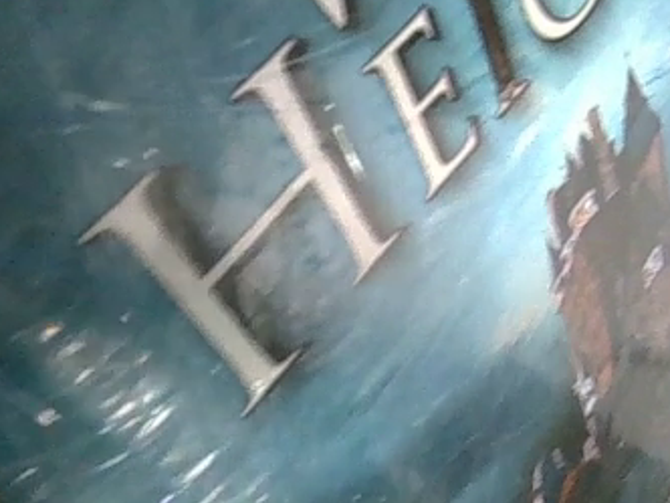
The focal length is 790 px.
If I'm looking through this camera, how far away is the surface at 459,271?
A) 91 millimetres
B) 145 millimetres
A
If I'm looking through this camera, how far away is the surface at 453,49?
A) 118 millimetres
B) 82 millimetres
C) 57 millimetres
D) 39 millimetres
B
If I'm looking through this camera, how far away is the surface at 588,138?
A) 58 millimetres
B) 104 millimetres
B
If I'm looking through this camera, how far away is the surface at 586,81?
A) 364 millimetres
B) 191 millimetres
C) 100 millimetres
C
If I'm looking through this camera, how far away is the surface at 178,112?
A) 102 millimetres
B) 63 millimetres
B
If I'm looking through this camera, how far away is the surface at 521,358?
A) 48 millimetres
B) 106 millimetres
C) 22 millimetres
B
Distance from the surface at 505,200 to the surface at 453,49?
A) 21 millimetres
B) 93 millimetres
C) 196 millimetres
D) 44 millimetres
A
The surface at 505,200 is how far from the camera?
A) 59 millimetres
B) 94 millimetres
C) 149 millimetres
B
